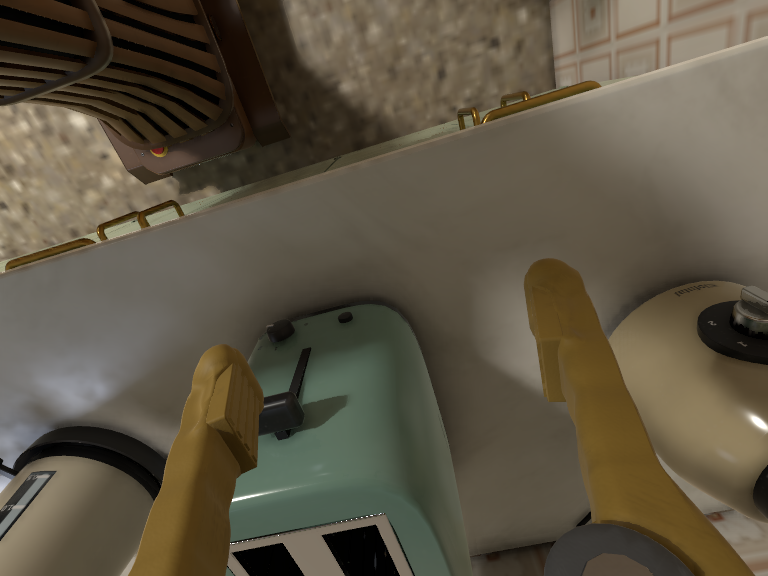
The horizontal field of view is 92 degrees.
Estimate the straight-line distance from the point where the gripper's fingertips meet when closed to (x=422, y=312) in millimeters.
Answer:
235

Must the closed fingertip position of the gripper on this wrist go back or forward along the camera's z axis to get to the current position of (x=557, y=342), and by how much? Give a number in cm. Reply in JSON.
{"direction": "back", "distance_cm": 4.4}

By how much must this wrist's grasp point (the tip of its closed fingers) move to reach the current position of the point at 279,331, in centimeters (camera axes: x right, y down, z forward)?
(-9.0, 2.0, 18.3)

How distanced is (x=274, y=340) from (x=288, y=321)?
0.067 feet

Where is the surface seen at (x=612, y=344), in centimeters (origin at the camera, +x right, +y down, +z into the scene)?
(22.4, 5.5, 36.1)

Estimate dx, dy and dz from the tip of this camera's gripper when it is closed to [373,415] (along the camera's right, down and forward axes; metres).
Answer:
(-0.006, 0.060, 0.088)

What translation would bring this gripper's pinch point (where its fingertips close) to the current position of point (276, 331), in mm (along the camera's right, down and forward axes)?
(-93, 20, 183)

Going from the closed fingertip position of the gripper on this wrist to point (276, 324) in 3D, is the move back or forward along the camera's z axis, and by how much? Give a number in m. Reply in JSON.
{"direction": "forward", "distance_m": 0.195}

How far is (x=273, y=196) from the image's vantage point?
12.48 inches

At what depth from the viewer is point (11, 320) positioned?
0.366 meters

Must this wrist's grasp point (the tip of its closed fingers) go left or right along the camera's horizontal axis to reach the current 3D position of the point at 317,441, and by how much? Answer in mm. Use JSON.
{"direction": "left", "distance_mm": 38}

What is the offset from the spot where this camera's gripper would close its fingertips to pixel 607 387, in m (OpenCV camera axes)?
(0.046, 0.003, -0.059)

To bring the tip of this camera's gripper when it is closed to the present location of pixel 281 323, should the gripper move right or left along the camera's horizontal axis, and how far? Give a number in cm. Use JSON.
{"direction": "left", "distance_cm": 9.2}

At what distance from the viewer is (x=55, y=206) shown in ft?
3.907

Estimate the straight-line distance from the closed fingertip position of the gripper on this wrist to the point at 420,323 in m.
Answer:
0.240

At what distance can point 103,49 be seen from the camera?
1.773 feet

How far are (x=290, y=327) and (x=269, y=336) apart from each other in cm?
1.9

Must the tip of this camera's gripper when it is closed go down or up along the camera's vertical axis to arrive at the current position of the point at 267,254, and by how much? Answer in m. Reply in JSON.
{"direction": "up", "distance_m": 0.048}

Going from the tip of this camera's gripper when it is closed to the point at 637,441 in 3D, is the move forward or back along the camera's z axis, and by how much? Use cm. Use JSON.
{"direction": "back", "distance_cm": 7.2}

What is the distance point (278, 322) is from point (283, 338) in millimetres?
19
